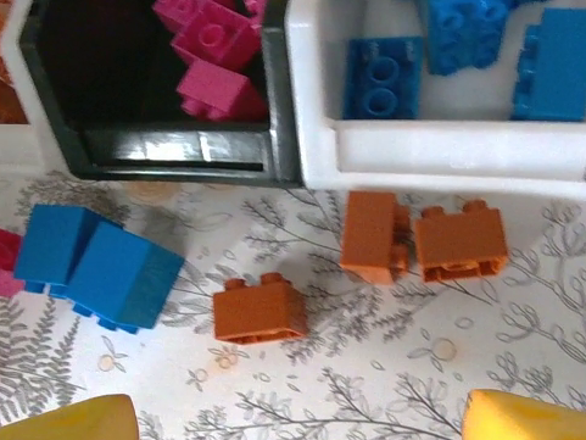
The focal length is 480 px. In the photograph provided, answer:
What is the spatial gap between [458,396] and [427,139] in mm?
102

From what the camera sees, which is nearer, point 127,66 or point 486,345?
point 486,345

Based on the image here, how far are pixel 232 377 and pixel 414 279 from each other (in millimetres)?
93

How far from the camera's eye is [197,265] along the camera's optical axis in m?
0.24

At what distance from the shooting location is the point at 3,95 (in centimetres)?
27.3

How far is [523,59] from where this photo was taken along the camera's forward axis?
0.644 feet

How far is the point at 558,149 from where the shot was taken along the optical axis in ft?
0.54

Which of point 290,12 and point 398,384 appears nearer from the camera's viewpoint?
point 290,12

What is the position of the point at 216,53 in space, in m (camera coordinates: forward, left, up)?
(0.247, 0.039, 0.086)

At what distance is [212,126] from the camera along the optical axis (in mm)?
205

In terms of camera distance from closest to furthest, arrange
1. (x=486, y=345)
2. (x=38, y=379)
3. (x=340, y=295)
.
(x=486, y=345) → (x=340, y=295) → (x=38, y=379)

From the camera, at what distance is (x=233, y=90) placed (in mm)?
221

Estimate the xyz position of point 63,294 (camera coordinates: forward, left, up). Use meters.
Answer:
(0.217, 0.105, -0.034)

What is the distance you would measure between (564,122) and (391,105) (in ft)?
0.22

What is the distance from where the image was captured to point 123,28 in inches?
9.98

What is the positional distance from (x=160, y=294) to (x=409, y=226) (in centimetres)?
12.1

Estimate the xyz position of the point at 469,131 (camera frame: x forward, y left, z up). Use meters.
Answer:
(0.172, -0.064, 0.032)

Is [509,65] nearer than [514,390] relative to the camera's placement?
No

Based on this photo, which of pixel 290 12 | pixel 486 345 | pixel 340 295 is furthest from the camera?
pixel 340 295

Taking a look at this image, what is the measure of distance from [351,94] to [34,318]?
20.1 centimetres

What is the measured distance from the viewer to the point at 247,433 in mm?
203

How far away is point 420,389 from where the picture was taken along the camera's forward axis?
19.0 centimetres

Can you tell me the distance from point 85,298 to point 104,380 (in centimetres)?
4.8
